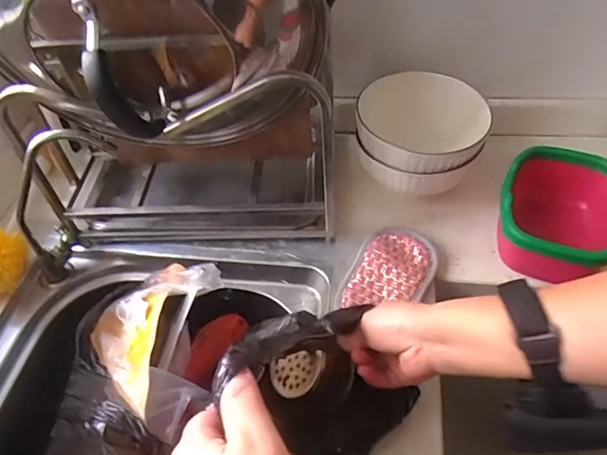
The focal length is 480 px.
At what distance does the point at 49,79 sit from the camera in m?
0.428

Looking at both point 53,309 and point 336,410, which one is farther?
point 53,309

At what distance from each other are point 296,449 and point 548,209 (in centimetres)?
40.8

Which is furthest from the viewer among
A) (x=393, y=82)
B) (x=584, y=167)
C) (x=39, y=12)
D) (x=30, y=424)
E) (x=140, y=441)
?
(x=30, y=424)

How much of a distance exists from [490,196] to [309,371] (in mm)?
371

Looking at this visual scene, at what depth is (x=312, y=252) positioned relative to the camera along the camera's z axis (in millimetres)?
577

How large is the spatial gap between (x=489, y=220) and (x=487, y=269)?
74mm

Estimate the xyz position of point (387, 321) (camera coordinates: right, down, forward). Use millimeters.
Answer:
(70, 79, 401)

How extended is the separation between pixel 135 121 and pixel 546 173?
46.6cm

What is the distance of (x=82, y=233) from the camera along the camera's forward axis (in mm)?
592

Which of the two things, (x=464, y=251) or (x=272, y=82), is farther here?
(x=464, y=251)

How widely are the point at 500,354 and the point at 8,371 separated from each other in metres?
0.523

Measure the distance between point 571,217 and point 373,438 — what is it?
0.359 m

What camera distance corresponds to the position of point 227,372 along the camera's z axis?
0.796ft

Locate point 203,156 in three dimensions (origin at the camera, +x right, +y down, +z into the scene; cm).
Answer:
(-12.2, -8.7, 58.1)

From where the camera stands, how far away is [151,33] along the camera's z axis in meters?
0.460

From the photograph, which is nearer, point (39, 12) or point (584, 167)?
point (39, 12)

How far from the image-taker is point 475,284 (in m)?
0.537

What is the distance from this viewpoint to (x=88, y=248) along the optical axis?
59.2 cm

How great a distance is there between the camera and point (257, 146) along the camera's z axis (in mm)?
570

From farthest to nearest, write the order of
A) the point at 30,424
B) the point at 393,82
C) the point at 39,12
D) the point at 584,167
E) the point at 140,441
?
1. the point at 30,424
2. the point at 393,82
3. the point at 584,167
4. the point at 39,12
5. the point at 140,441

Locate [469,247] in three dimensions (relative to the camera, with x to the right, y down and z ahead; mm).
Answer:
(194, 23, 566)

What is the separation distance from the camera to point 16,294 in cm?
56.0
